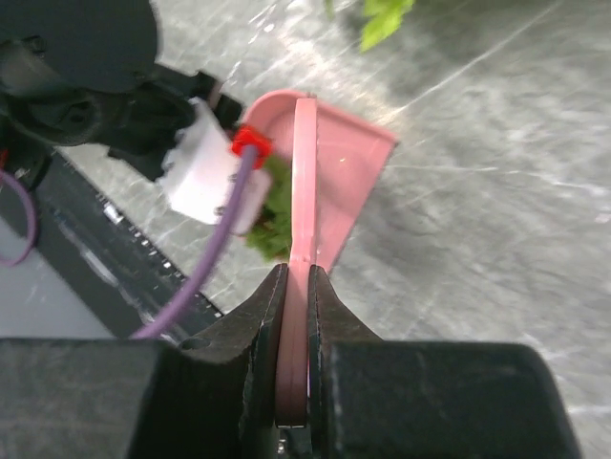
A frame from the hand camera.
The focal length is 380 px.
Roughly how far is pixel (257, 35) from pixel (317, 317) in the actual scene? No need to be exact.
14 inches
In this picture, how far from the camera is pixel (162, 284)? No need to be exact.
Estimated at 16 inches.
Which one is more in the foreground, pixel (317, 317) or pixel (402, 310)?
Closer: pixel (317, 317)
